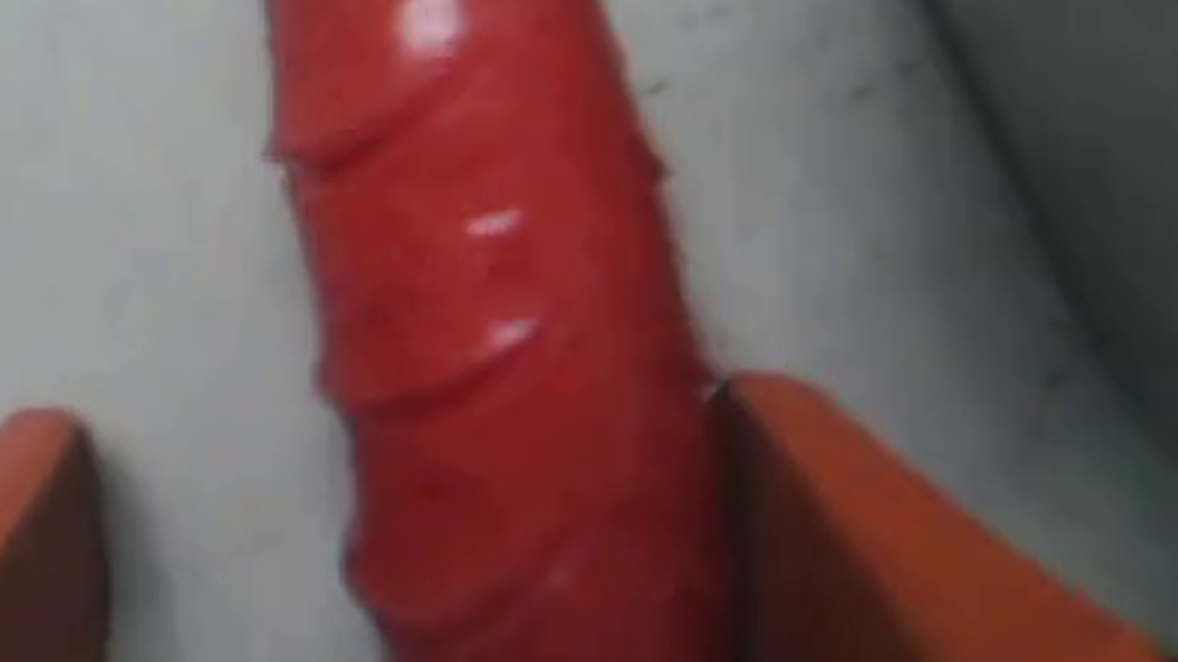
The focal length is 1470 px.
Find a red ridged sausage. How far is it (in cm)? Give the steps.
Pixel: (514, 372)
Endpoints: (323, 381), (686, 318)
Size in pixels = sqrt((686 - 323)^2 + (381 - 318)^2) = 368 px
True size ≈ 2.7 cm
Depth = focal length * true size / size in pixels = 1470 * 2.7 / 368 = 10.8 cm
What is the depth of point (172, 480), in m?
0.133
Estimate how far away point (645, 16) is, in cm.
13.7
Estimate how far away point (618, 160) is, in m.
0.106
